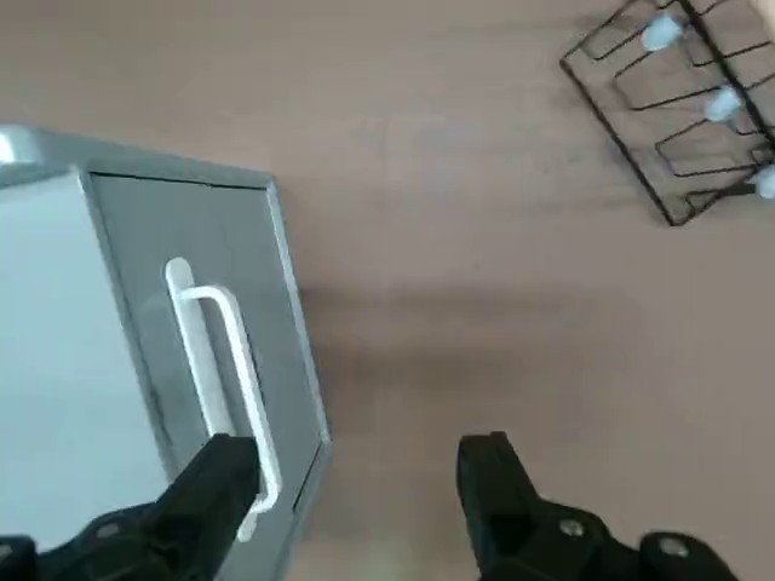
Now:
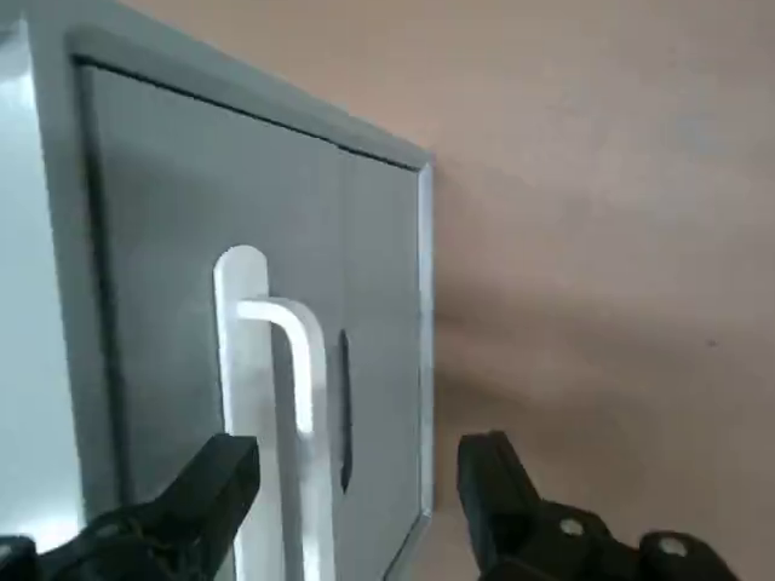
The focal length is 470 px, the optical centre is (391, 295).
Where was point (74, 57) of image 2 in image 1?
[89, 173]
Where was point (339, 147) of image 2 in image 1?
[211, 185]
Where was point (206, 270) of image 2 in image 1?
[160, 274]
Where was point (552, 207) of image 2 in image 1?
[364, 200]
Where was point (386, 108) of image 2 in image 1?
[229, 144]
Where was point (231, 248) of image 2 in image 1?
[171, 260]
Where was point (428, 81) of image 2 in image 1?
[257, 122]
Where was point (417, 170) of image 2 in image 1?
[264, 188]
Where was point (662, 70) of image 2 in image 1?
[412, 102]
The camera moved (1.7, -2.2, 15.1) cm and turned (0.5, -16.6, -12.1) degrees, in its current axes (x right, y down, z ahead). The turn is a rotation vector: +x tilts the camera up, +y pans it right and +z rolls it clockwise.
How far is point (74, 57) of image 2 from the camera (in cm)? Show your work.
Match in image 1: (89, 173)
Lens distortion: small
Corrected for the turn = (89, 173) rotated by (-0.5, 16.6, 12.1) degrees = (281, 151)
Parallax in x = 281 - 74 = 207 px
Pixels from centre = 281 - 391 = -110 px
Depth = (focal length * move right - pixels from centre * move ahead) / parallax = (470 * 1.7 - (-110) * 15.1) / 207 = (799 - (-1661)) / 207 = 2460 / 207 = 11.9 cm
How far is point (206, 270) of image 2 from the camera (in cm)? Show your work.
Match in image 1: (160, 274)
Lens distortion: small
Corrected for the turn = (160, 274) rotated by (-0.5, 16.6, 12.1) degrees = (319, 250)
Parallax in x = 319 - 206 = 113 px
Pixels from centre = 319 - 391 = -72 px
Depth = (focal length * move right - pixels from centre * move ahead) / parallax = (470 * 1.7 - (-72) * 15.1) / 113 = (799 - (-1087.2)) / 113 = 1886.2 / 113 = 16.7 cm
